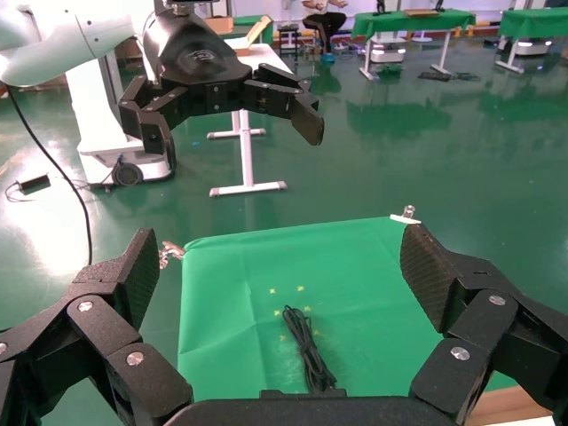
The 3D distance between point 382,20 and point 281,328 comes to 3488 mm.
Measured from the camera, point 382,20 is 3500 mm away.
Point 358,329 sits 723 mm from the camera.
